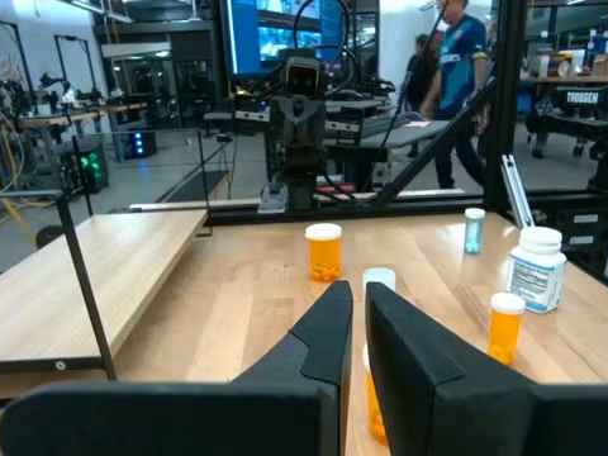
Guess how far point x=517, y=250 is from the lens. 43.4 centimeters
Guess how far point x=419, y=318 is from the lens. 8.0 centimeters
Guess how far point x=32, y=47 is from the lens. 447.0 centimeters
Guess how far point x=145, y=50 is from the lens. 461.6 centimeters
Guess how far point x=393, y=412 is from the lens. 7.8 centimeters
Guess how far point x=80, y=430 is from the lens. 3.8 centimeters
